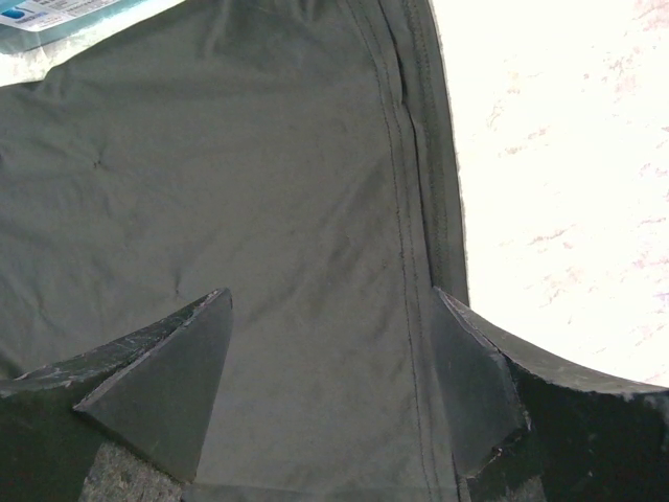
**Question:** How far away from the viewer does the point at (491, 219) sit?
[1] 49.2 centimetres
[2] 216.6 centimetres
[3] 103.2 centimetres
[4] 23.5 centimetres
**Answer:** [4] 23.5 centimetres

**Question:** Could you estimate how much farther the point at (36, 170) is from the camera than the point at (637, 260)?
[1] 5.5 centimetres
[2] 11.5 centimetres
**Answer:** [2] 11.5 centimetres

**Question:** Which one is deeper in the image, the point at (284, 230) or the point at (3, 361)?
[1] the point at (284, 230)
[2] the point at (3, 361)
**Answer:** [2] the point at (3, 361)

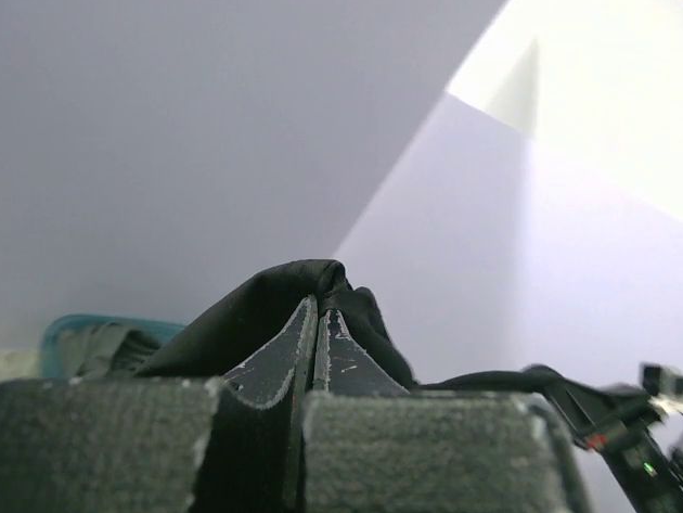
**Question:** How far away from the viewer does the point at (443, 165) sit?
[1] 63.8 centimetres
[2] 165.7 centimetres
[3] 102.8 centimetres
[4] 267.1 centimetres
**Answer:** [3] 102.8 centimetres

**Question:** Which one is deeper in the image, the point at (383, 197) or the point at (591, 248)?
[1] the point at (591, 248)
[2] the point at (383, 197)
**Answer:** [2] the point at (383, 197)

